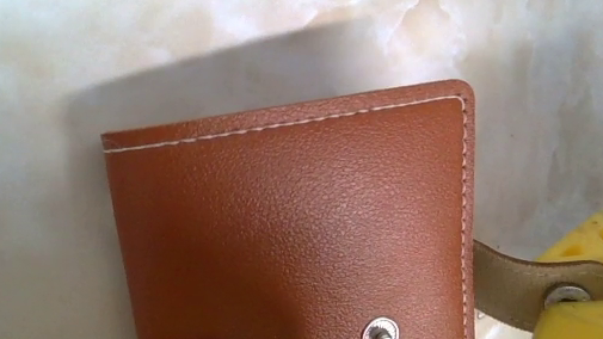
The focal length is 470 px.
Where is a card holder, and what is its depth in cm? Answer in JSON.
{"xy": [291, 227], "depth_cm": 9.0}
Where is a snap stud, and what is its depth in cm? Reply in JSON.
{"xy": [380, 334], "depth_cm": 10.2}
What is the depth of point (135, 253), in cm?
8.4
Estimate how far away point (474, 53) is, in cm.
15.0
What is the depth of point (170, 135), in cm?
8.0
